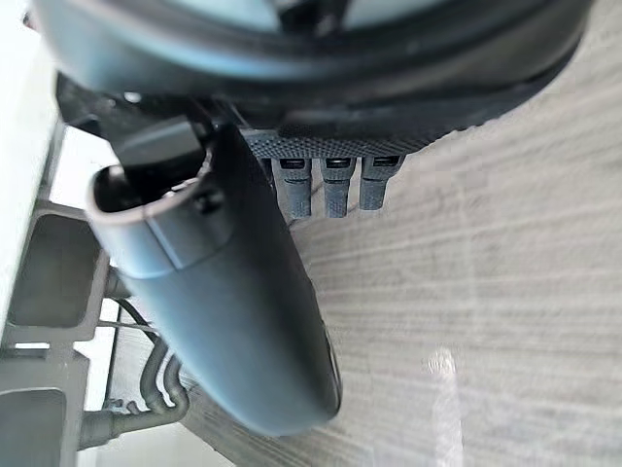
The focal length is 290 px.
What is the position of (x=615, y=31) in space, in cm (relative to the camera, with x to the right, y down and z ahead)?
(53.5, -36.9, 49.3)

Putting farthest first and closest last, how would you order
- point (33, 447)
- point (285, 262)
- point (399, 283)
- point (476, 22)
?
point (399, 283) → point (33, 447) → point (285, 262) → point (476, 22)

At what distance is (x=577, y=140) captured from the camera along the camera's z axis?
51.7 centimetres

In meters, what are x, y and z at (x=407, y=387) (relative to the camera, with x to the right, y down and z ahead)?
(0.216, 0.350, 0.689)

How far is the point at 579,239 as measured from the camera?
49.2cm

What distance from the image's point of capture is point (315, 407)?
0.077 m

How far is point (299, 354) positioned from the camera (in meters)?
0.072

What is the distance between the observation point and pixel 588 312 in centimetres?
46.9

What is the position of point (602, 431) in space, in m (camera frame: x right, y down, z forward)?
(0.441, 0.296, 0.433)

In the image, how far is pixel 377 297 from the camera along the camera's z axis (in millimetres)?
791

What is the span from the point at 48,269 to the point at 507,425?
0.891m

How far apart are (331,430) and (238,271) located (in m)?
0.956

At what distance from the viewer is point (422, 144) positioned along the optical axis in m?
0.084

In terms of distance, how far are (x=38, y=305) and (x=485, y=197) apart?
2.915ft

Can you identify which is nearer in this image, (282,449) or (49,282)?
(49,282)

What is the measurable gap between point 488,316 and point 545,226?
0.656 feet

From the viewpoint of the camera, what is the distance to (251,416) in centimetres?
7.2

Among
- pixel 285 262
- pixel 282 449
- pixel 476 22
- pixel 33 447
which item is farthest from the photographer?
pixel 282 449

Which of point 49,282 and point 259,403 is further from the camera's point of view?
point 49,282

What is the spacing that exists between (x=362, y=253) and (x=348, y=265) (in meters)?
0.063

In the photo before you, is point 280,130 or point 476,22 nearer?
point 476,22

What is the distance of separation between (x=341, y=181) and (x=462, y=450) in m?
0.692

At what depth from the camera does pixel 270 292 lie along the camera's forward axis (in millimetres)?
63
